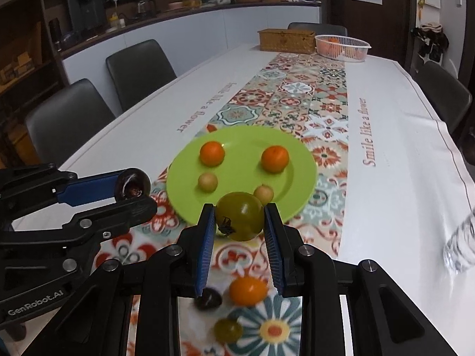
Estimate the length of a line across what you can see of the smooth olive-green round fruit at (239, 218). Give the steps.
Actual size ≈ 2.7 cm
Opposite edges: (239, 191), (240, 241)
Size in pixels = √((240 − 239)² + (241 − 191)²) = 50 px
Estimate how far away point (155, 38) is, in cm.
113.6
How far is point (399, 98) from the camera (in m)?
0.49
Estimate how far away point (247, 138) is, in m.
0.38
